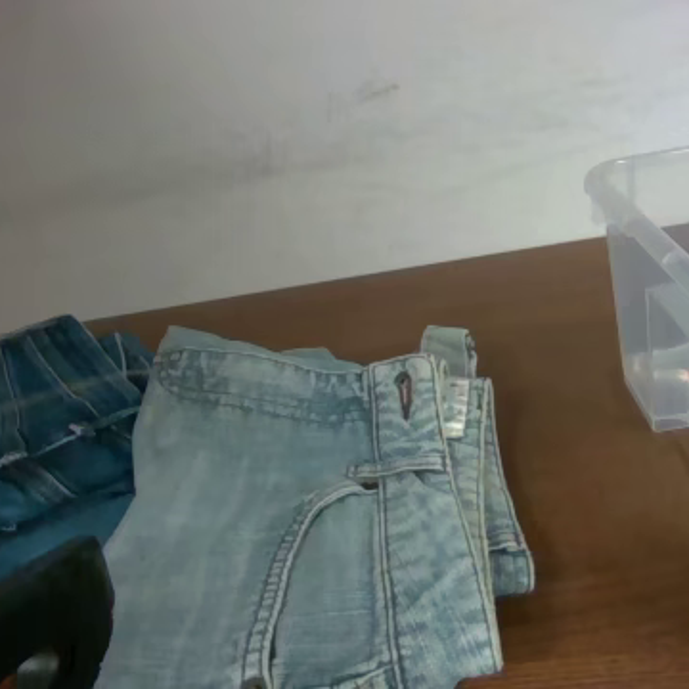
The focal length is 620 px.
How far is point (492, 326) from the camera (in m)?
0.503
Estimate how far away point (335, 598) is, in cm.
25.7
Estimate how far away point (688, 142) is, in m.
0.571
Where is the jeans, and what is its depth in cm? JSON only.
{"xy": [307, 575], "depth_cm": 26.9}
